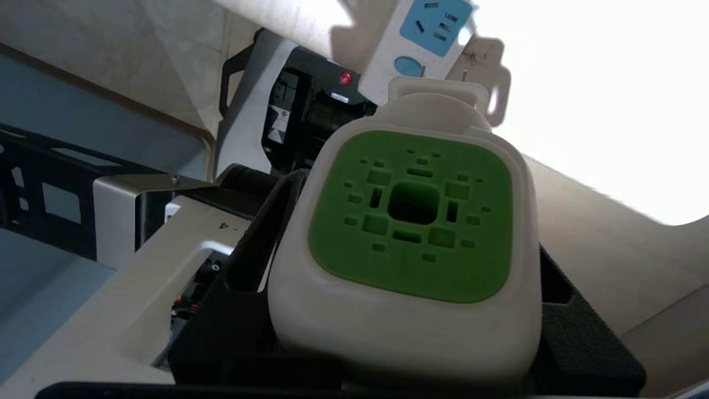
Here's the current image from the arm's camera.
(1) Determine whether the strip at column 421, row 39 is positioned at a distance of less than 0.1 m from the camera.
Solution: nope
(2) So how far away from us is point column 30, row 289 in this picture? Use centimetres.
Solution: 79.2 cm
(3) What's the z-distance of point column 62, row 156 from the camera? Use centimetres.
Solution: 41.0 cm
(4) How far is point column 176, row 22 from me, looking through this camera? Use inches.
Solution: 41.5 in
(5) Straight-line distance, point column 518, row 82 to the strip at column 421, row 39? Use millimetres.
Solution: 82 mm
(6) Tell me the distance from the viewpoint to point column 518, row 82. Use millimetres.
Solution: 245 mm
